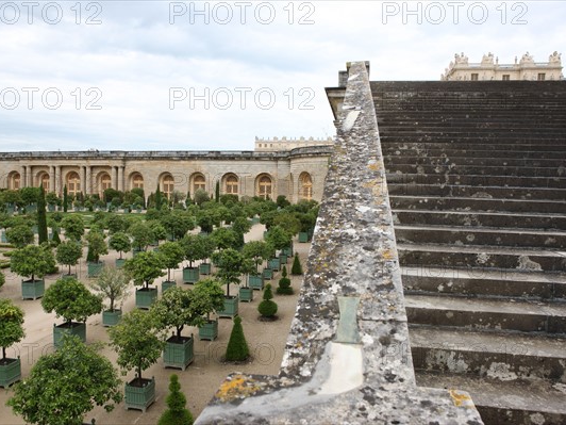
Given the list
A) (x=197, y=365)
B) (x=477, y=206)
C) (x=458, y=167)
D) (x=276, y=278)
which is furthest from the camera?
(x=276, y=278)

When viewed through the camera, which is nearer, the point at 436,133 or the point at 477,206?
the point at 477,206

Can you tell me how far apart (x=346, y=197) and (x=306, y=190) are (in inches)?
1609

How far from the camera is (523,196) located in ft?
17.1

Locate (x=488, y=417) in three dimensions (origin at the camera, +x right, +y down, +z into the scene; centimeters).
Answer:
(113, 112, 239)

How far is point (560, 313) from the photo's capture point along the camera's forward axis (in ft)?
10.4

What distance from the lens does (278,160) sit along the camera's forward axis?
47499 millimetres

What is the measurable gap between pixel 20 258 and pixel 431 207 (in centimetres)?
1515

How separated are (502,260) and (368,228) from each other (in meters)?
1.60

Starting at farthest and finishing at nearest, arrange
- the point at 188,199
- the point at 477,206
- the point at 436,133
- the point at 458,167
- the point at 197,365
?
1. the point at 188,199
2. the point at 197,365
3. the point at 436,133
4. the point at 458,167
5. the point at 477,206

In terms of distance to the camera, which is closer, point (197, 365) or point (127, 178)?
point (197, 365)

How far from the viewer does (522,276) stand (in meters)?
3.70

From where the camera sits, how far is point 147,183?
50776 millimetres

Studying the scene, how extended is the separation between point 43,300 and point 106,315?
210 cm

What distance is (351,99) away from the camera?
671cm

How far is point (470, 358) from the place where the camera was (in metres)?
2.82

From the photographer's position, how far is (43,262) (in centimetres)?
1521

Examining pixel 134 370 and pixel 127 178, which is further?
pixel 127 178

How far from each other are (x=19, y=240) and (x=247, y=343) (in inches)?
546

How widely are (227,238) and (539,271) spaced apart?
574 inches

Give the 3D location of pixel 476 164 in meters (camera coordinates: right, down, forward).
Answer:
(2.67, -0.66, 6.01)

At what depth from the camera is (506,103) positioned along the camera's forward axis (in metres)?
9.14

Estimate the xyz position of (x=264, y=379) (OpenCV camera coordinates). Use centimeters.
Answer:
(-9, 78, 201)
